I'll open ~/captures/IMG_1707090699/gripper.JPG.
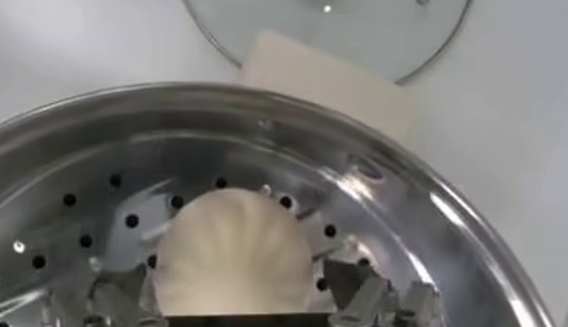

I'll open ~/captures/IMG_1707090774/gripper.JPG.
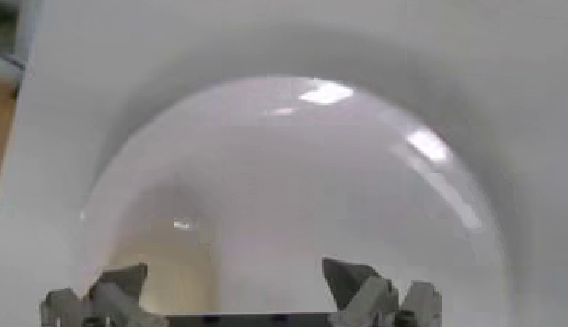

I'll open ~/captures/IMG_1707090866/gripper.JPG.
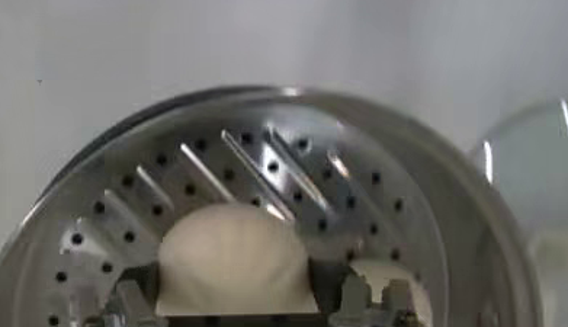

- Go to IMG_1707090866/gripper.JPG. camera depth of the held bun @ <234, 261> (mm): 225
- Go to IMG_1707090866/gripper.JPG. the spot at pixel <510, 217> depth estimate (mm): 266
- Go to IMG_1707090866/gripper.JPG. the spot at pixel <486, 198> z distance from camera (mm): 262
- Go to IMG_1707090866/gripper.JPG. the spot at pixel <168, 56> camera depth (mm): 405
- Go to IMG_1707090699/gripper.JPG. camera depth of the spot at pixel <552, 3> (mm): 495
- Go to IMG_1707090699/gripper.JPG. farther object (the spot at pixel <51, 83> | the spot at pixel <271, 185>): spot at pixel <51, 83>
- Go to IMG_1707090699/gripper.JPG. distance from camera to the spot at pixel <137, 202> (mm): 256
